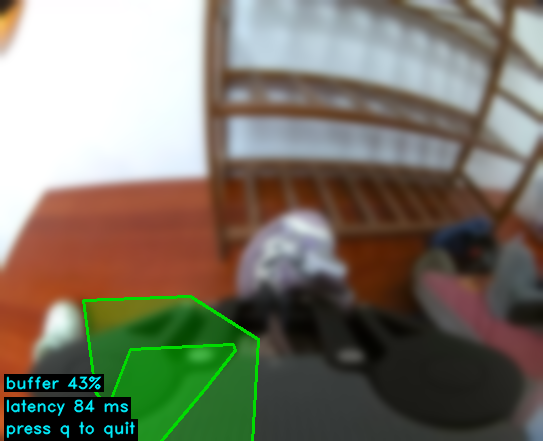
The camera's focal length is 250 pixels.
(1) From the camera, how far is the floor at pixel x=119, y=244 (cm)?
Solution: About 39.8cm.
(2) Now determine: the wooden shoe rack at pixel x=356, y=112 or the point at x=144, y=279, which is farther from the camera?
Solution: The point at x=144, y=279.
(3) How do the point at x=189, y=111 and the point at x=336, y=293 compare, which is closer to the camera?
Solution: The point at x=336, y=293.
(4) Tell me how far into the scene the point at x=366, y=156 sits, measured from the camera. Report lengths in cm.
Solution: About 57.1cm.
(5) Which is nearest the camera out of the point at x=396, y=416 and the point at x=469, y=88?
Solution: The point at x=396, y=416.
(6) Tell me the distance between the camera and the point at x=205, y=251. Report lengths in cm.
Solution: About 41.2cm.
